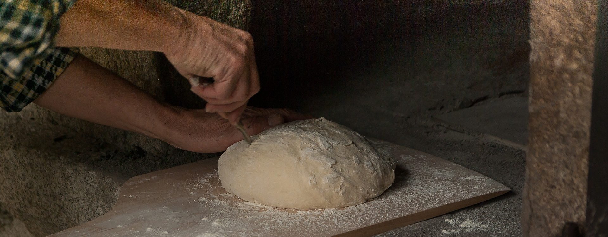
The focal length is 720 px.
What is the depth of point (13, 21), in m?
0.757
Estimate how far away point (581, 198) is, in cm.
69.7
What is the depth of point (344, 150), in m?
0.966
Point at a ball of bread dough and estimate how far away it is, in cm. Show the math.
Pixel: (306, 166)
Opposite edges: (219, 166), (394, 166)
Size in the image = 394 − 219 = 175 px
Actual size ≈ 23.0 cm
Distance = focal length × actual size / size in the image = 720 × 23.0 / 175 = 94.6 cm
